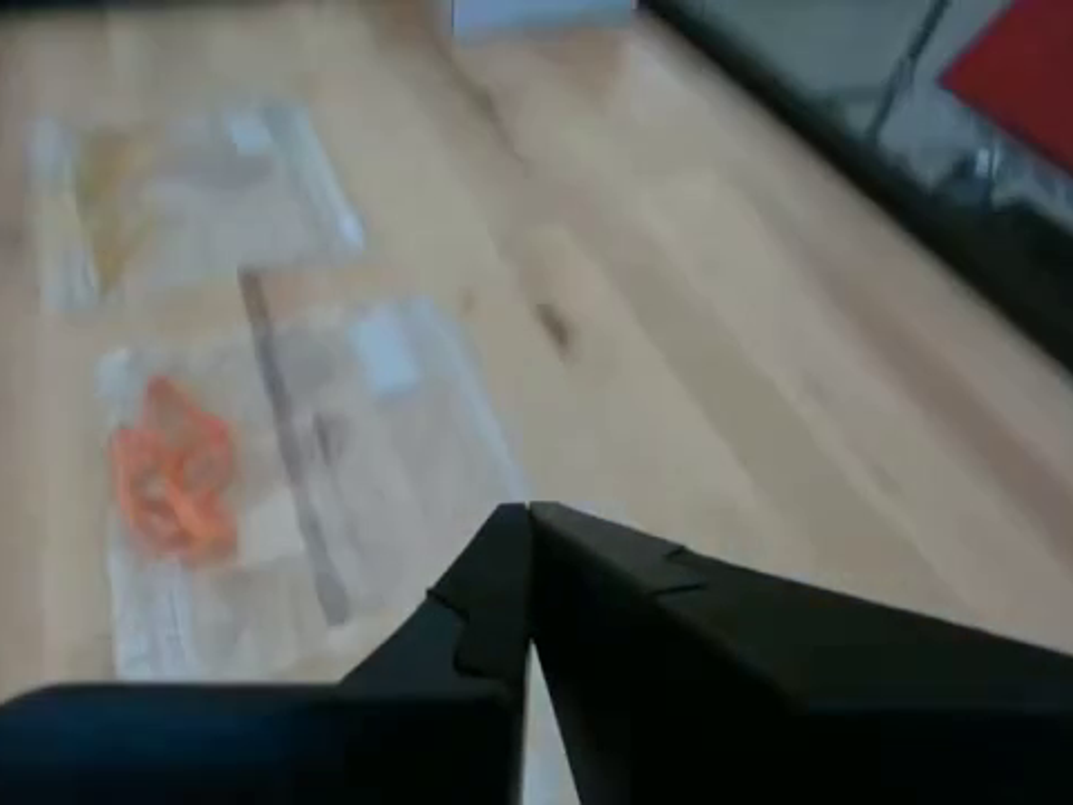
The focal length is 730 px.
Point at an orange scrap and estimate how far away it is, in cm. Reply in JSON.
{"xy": [171, 450], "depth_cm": 28.6}
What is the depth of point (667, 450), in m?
0.297
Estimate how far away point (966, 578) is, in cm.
26.9
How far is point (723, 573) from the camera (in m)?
0.073
